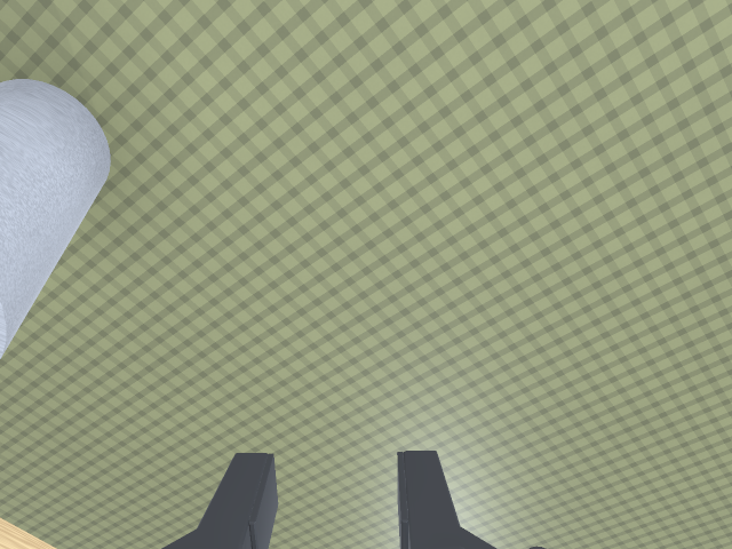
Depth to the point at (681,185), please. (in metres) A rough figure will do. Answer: 0.21 metres.
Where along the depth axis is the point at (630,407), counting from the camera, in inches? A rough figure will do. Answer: 11 inches.
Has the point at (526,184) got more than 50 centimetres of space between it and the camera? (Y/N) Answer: N.
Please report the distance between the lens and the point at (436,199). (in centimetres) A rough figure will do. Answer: 22 centimetres.
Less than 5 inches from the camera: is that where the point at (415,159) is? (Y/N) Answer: N.
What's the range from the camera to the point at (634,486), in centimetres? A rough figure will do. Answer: 31 centimetres.
